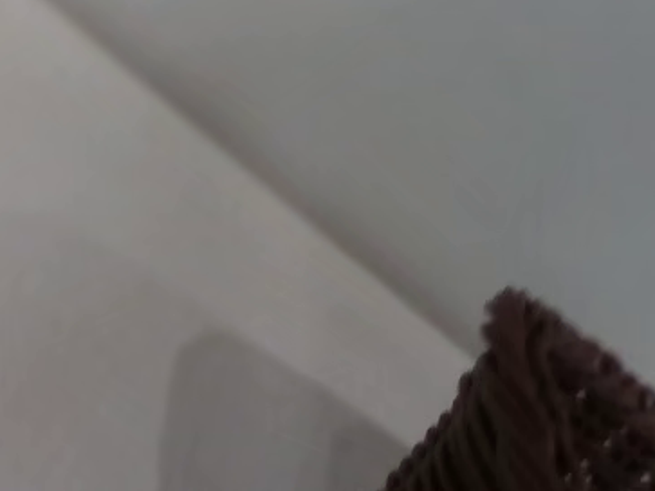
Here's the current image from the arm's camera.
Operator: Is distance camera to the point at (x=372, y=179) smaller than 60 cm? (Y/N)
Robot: Y
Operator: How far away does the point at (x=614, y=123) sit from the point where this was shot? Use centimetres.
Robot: 35.5 cm
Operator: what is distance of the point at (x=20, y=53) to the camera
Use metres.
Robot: 0.304 m
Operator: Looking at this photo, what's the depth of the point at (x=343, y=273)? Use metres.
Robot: 0.377 m
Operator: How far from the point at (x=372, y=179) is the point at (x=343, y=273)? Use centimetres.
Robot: 3.4 cm
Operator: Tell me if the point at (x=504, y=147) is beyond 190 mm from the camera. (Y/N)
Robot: Y
